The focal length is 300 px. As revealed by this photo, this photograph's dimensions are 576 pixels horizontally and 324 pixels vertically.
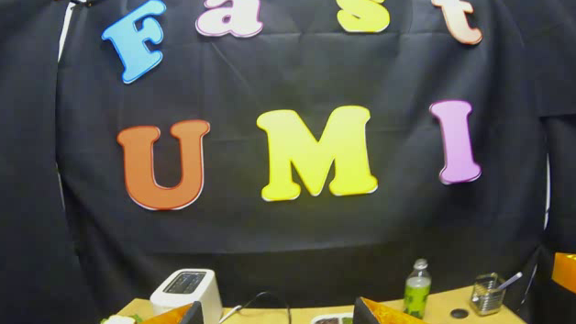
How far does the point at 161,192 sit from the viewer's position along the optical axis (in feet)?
2.639

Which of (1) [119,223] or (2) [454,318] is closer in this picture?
(2) [454,318]

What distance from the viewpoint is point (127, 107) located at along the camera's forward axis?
0.815 meters

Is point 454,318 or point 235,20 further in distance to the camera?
point 235,20

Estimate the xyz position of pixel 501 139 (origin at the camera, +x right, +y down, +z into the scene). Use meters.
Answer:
(0.735, -0.100, 0.817)

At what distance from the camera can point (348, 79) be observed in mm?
826

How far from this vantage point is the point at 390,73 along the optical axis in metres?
0.826

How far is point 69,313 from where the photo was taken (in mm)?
633

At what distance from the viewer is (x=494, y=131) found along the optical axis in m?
0.817

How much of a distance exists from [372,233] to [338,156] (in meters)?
0.275

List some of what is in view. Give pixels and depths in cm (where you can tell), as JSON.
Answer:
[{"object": "wire utensil holder", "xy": [487, 293]}, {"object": "white toaster", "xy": [186, 289], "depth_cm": 58.2}]

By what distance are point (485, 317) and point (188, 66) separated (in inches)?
45.47

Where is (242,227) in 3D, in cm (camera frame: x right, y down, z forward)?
(-12.9, 20.9, 80.5)

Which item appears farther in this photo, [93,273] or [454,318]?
[93,273]

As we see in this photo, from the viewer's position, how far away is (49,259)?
64.8 centimetres

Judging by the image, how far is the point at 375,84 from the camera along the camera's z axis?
82.6 centimetres

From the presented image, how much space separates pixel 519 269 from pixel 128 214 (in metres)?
1.339

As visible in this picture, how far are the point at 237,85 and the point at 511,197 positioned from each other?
1010mm
